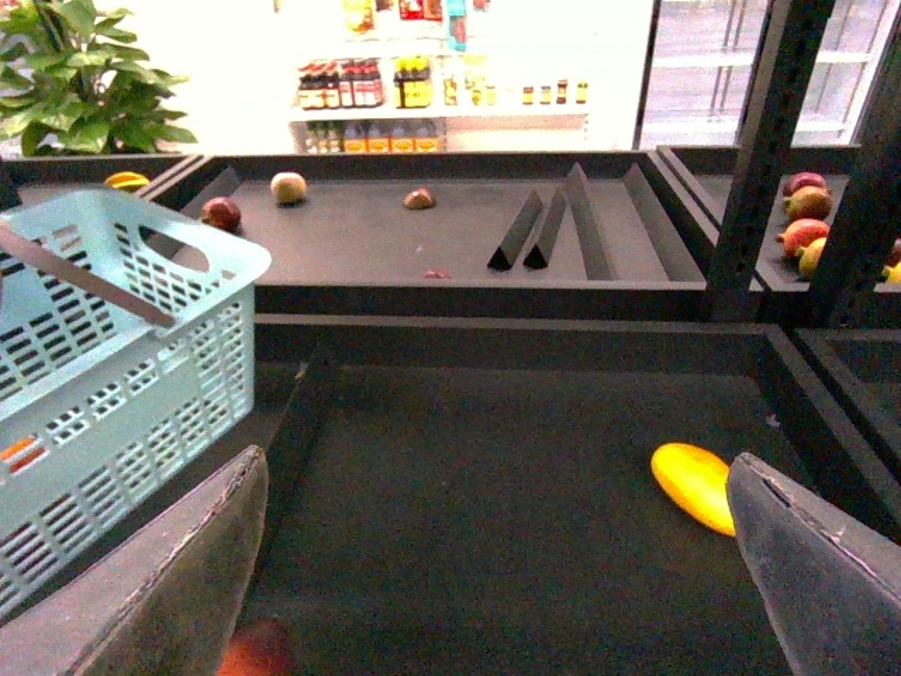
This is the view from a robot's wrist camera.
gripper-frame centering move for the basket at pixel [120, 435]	Left by 26.6 cm and down by 20.9 cm.
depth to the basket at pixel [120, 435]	43.3 cm.
